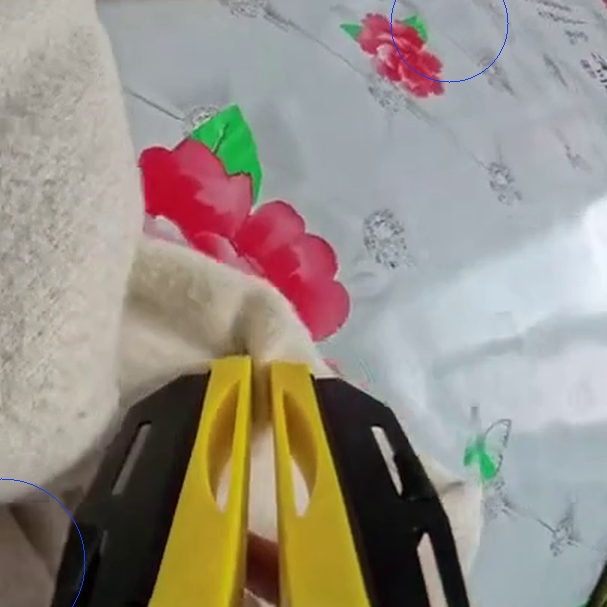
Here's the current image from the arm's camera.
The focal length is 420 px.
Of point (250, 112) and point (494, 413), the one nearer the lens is point (250, 112).
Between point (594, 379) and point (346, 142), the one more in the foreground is point (346, 142).
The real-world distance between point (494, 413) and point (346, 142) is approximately 7.6 inches.
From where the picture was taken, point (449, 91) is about 11.7 inches away.
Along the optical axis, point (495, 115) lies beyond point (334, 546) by 9.9 inches.
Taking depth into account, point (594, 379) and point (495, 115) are 9.1 inches apart.
